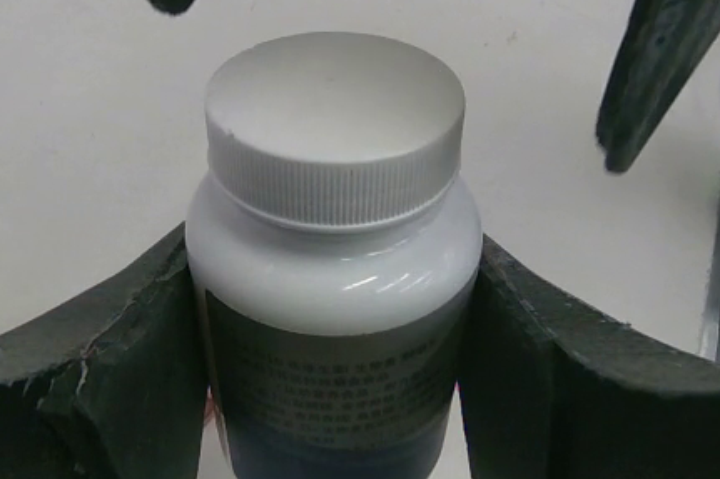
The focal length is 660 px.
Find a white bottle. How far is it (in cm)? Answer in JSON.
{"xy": [336, 234], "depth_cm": 8.9}
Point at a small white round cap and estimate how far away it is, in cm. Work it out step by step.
Position in the image: (336, 129)
Opposite edges: (207, 131), (461, 131)
Size in pixels = 461 - 207 = 254 px
True size ≈ 3.6 cm
Depth = focal length · true size / size in pixels = 660 · 3.6 / 254 = 9.4 cm
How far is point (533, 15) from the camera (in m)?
0.519
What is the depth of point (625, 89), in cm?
7.6
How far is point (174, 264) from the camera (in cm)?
11.3
